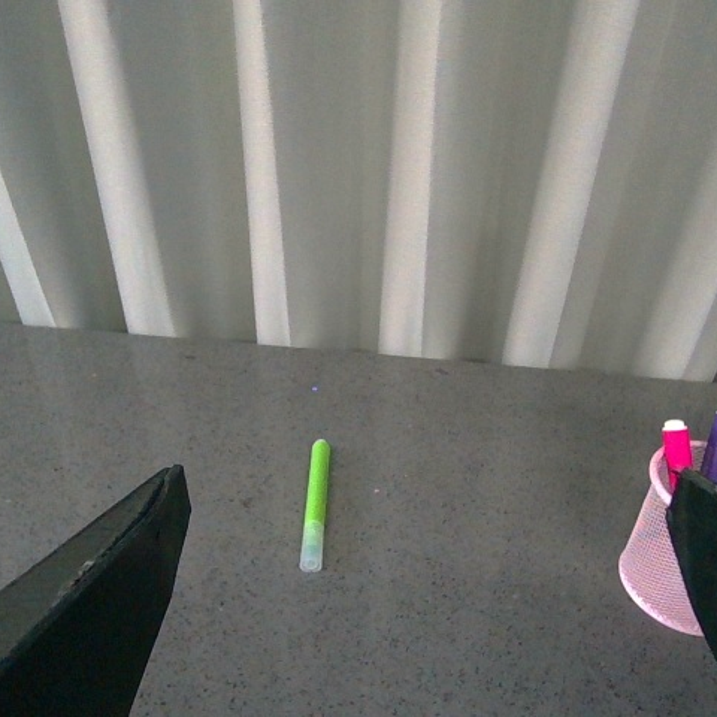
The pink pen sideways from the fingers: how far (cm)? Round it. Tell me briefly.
Estimate: 17cm to the right.

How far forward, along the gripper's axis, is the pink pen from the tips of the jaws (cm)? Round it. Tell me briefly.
Looks like 20cm.

